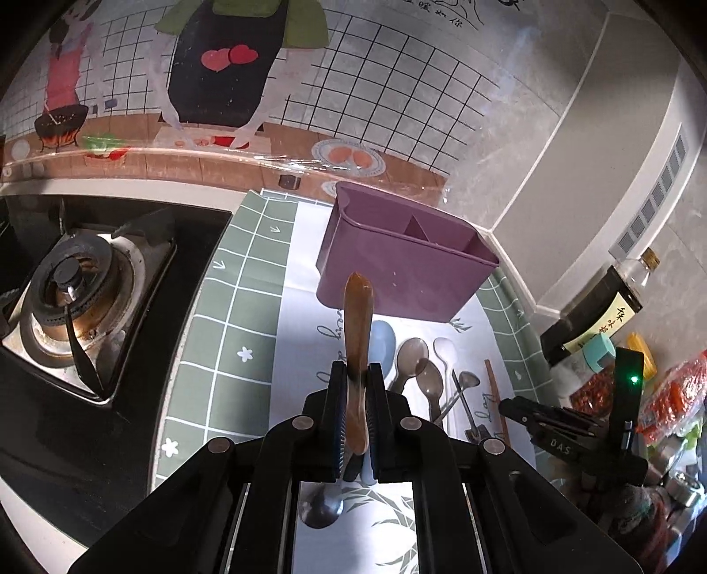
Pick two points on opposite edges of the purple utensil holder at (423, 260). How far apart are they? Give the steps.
True size ≈ 13.3 cm
Opposite edges: (393, 316), (422, 205)
Size in pixels = sqrt((422 - 393)^2 + (316 - 205)^2) = 115 px
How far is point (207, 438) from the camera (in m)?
0.160
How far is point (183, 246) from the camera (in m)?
0.266
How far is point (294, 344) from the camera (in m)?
0.247
